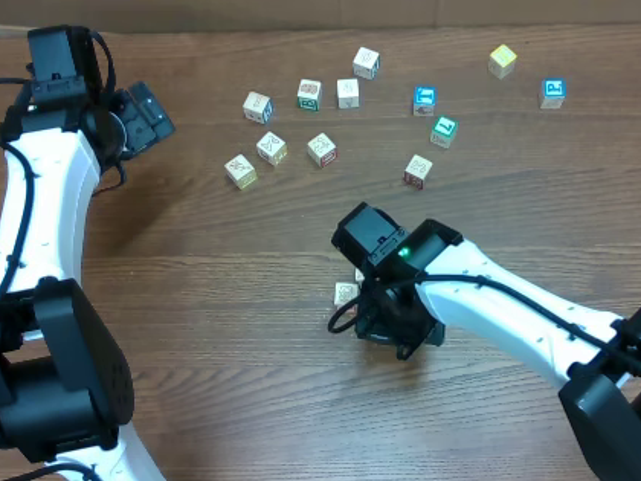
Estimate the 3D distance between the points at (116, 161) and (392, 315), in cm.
36.0
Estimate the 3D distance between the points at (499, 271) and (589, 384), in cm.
13.9
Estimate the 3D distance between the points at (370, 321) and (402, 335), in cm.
3.9
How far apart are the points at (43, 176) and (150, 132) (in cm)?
25.5
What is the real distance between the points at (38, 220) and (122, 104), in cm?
30.5
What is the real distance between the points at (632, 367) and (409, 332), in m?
0.302
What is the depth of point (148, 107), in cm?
80.8
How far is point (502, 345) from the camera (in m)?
0.563
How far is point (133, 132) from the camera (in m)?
0.789
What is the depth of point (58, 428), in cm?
50.1
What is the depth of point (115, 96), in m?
0.781
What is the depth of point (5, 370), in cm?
50.7
